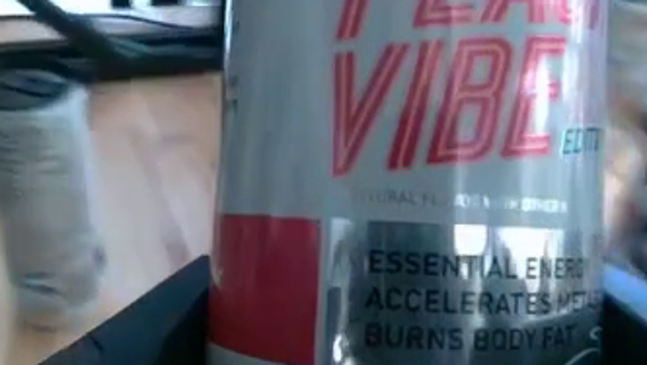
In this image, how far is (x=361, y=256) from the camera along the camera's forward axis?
0.241ft

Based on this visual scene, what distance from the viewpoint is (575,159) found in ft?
0.258

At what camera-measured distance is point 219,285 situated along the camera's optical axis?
8.4cm

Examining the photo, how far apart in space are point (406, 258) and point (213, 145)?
0.509 metres

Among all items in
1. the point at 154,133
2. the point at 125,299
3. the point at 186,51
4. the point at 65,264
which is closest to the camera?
the point at 65,264

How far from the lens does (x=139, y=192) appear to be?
504 mm

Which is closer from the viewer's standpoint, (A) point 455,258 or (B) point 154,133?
(A) point 455,258

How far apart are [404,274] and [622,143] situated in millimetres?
633

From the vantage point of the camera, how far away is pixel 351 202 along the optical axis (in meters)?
0.074

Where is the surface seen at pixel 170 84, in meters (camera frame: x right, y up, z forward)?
(-0.156, 0.100, 0.647)

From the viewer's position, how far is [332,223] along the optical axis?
0.243 feet

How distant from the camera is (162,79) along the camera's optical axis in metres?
0.656

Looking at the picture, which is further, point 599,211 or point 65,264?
point 65,264

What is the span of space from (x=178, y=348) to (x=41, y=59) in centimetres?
62.2

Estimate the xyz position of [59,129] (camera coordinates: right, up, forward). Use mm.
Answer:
(-132, 26, 316)

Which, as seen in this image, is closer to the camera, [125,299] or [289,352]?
[289,352]

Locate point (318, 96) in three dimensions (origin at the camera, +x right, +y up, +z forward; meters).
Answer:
(-0.001, 0.010, 0.075)

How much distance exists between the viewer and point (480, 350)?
0.239 ft

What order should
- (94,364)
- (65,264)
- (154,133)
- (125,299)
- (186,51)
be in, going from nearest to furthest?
(94,364)
(65,264)
(125,299)
(154,133)
(186,51)

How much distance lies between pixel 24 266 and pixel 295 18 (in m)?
0.331

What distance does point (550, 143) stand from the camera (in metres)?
0.077

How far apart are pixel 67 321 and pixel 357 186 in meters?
0.360
